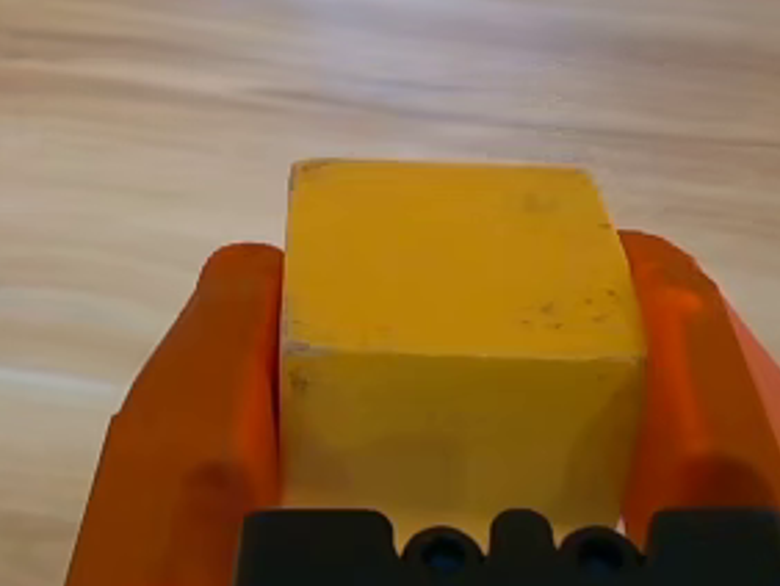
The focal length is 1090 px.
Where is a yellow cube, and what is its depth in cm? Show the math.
Pixel: (463, 335)
Opposite edges: (283, 347), (643, 358)
Apparent size = √((643 - 283)² + (358 - 347)²) = 360 px
True size ≈ 4.1 cm
Depth = focal length · true size / apparent size = 1090 · 4.1 / 360 = 12.4 cm
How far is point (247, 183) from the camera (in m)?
0.28
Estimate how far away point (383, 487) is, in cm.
13.4
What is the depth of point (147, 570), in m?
0.09
